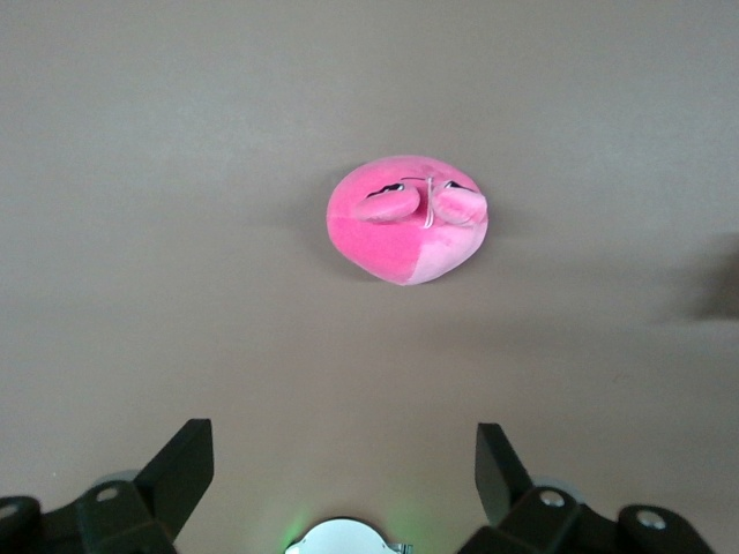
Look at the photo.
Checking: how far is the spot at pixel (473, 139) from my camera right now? 57.8 cm.
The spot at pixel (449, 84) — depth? 56.7 cm.
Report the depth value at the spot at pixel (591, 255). 60.1 cm.
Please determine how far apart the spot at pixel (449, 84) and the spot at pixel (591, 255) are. 29.4 cm.
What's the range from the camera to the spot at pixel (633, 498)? 66.7 cm.
